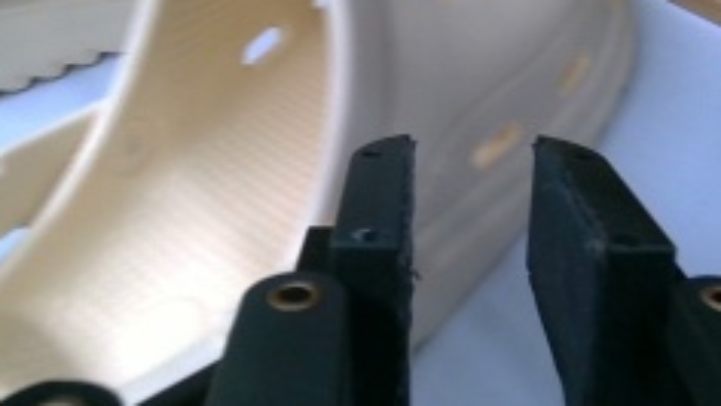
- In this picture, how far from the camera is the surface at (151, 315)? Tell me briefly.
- Close to 0.184 metres.
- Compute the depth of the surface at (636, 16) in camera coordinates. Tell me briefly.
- About 0.230 metres.
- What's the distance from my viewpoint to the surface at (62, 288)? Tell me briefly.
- Around 0.185 metres.
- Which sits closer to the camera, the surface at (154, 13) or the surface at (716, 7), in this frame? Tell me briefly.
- The surface at (154, 13), I think.
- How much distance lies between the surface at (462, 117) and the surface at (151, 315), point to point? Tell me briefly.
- roughly 0.098 metres
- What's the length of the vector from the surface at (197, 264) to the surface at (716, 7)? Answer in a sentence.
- That's roughly 0.189 metres.
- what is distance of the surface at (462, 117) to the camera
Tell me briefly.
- About 0.158 metres.
